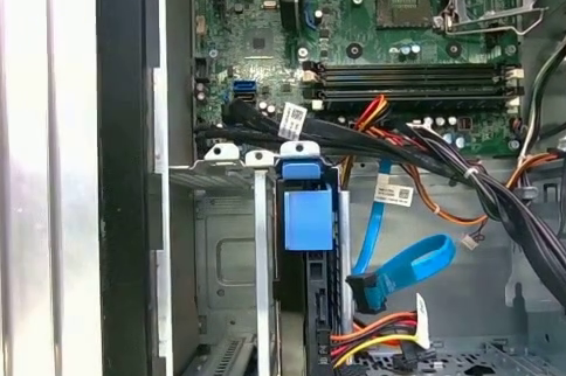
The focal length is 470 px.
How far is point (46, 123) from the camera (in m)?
0.362
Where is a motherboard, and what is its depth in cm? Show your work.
Location: (325, 16)
Opposite edges: (195, 36), (518, 39)
Apparent span = √((518 - 195)² + (39 - 36)²) = 323 px
True span ≈ 24.2 cm
Depth = focal length × true span / apparent span = 470 × 24.2 / 323 = 35.2 cm
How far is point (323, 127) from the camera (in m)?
0.272
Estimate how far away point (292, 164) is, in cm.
20.1
